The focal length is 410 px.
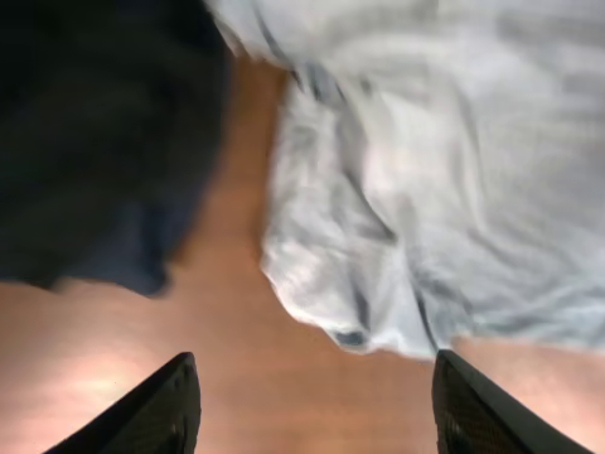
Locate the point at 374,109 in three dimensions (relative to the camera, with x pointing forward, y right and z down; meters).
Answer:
(0.328, 0.059, -0.095)

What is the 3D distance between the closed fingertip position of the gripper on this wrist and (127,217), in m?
0.224

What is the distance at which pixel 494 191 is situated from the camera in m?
0.342

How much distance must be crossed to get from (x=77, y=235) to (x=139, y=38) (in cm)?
13.3

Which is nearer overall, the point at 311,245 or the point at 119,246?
the point at 119,246

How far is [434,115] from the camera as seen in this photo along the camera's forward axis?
329 mm

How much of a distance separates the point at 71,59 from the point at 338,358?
31.1 cm

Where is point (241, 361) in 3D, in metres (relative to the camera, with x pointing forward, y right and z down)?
(0.381, -0.056, 0.124)

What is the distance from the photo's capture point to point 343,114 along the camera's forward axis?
0.330m

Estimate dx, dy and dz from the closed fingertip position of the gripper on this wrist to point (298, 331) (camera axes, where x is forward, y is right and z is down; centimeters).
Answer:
(27.8, -0.6, 6.1)

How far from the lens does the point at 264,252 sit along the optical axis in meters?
0.357

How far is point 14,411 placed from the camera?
393 millimetres

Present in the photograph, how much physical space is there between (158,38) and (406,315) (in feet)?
0.963

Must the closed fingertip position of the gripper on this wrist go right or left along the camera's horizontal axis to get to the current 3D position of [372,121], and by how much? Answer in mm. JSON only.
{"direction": "right", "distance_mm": 54}

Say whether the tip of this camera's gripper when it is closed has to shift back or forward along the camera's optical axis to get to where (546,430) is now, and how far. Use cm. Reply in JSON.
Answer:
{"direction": "back", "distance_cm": 3.7}

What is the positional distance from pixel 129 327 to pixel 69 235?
0.131 metres

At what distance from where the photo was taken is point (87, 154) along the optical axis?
10.24 inches

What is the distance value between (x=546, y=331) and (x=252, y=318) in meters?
0.274

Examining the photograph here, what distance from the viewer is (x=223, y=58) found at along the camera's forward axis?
0.938ft

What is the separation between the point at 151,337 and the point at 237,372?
0.277ft

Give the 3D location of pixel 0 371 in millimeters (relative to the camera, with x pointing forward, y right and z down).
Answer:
(384, -277, 133)

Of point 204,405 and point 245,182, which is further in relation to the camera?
point 204,405

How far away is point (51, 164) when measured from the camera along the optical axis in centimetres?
25.8

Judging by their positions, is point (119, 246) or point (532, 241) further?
point (532, 241)

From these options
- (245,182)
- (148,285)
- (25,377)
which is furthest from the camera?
(25,377)

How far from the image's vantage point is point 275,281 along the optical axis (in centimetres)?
36.3

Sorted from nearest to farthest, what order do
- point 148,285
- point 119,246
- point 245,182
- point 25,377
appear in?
point 119,246 → point 148,285 → point 245,182 → point 25,377
